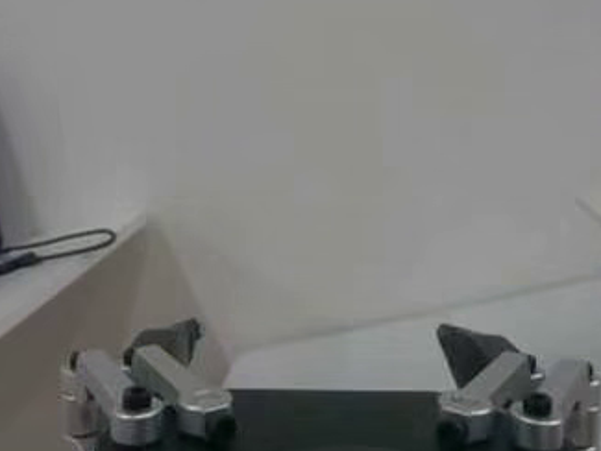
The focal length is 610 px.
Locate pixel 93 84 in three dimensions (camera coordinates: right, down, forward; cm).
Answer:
(-25.5, -17.4, 73.6)

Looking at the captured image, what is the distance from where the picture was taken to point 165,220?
0.766 metres

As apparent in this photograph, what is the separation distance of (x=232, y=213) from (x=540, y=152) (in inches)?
14.57

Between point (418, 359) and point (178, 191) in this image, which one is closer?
point (418, 359)

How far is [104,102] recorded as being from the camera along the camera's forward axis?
0.740 m

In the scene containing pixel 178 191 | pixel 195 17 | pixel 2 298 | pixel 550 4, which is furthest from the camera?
pixel 178 191

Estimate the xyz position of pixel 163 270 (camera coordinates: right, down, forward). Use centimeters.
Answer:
(-17.5, 5.7, 78.3)

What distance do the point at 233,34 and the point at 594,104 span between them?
1.366ft

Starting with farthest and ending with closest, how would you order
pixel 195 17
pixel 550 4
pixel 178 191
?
pixel 178 191, pixel 195 17, pixel 550 4

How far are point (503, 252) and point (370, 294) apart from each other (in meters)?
0.166

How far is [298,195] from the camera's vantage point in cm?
73.7

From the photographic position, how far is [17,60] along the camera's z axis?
741mm

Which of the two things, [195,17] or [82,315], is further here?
[82,315]

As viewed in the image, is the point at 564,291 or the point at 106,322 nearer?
the point at 564,291

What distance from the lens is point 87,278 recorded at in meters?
0.797

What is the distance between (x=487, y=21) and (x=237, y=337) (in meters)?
0.486

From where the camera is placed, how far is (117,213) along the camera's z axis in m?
0.771

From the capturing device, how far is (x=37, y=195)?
30.71 inches

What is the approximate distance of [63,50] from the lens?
73.0 centimetres

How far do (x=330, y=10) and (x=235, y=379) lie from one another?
43.9 centimetres

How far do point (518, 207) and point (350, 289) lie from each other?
221 millimetres

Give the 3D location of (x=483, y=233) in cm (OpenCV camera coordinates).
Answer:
(21.5, 0.9, 71.9)

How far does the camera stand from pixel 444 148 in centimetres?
70.1
